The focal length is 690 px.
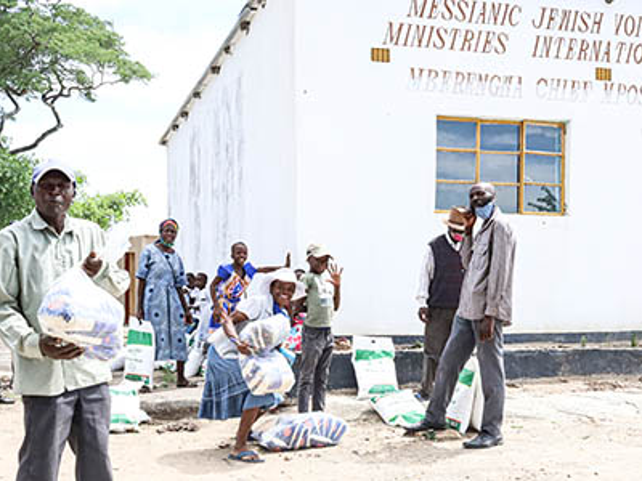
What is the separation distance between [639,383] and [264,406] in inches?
183

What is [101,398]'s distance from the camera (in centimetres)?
287

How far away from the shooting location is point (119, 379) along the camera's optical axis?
25.0ft

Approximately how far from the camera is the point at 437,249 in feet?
21.0

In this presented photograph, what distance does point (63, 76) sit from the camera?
2070cm

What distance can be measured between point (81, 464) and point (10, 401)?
433 cm

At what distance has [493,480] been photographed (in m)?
4.21

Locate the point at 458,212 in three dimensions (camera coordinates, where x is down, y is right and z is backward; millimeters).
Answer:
(-230, 1124, -5728)

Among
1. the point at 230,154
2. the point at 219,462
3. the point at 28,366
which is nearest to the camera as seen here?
the point at 28,366

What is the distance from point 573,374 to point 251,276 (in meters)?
3.65

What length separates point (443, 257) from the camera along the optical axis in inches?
249

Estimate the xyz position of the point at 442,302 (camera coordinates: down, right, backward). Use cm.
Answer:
(55, 108, -623)

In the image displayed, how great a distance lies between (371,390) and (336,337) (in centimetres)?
86

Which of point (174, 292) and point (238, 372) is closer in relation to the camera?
point (238, 372)

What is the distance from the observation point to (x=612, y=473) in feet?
14.2

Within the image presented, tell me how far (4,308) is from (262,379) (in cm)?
206

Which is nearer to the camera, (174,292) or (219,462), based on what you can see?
(219,462)

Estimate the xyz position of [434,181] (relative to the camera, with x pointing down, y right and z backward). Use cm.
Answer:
(-64, 123, -760)

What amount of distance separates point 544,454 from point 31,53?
1884cm

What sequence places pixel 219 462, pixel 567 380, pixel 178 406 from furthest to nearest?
pixel 567 380, pixel 178 406, pixel 219 462

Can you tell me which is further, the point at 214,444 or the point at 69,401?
the point at 214,444

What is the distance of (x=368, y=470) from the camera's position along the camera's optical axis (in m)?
4.47

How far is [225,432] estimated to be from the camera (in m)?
5.53
